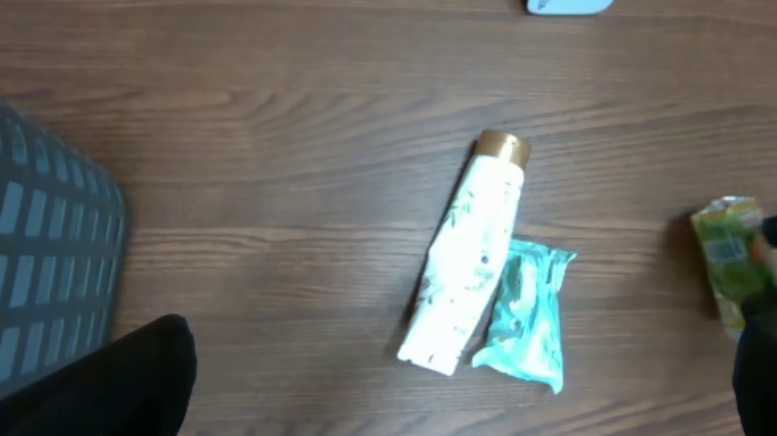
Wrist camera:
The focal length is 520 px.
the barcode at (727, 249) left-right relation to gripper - Right.
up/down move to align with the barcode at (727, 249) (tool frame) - 184 millimetres down.
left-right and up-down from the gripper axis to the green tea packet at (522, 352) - 54 millimetres right / 256 millimetres down.
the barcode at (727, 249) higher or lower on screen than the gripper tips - Higher.
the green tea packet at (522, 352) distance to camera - 425 millimetres.
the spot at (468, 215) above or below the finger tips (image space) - Above.
